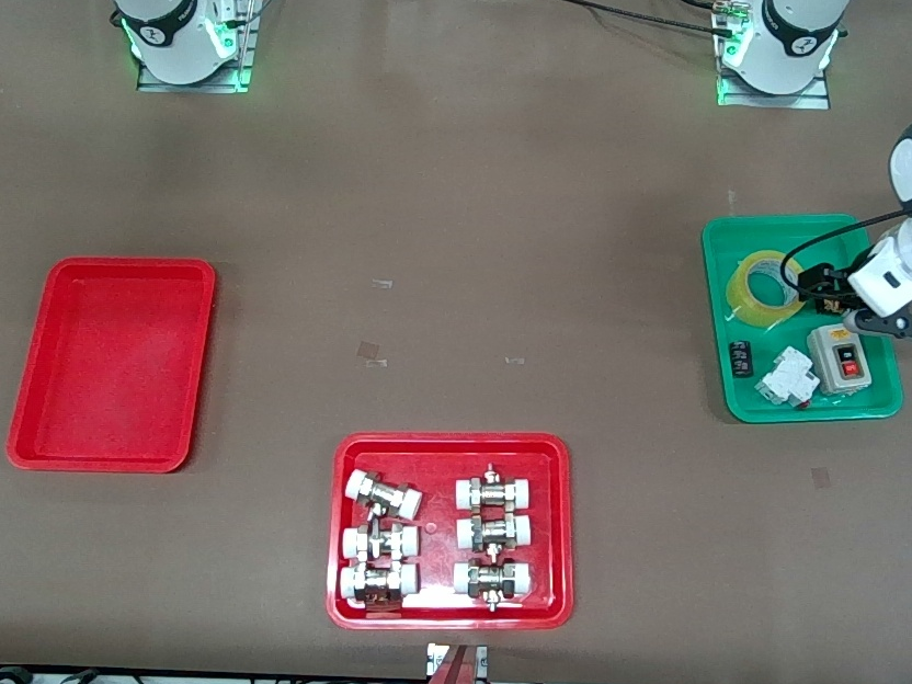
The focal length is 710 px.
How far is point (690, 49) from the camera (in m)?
1.297
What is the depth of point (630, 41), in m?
1.304
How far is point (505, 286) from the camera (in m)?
1.148
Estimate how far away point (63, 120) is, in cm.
125.1
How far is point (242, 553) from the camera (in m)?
1.013
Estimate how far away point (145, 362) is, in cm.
110.3
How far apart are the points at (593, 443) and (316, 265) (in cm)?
52.2
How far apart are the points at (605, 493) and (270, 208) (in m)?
0.708
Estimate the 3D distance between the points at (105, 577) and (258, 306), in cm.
44.3
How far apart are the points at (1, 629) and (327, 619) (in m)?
0.448
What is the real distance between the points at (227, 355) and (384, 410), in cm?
26.1
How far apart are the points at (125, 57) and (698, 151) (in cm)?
102.5
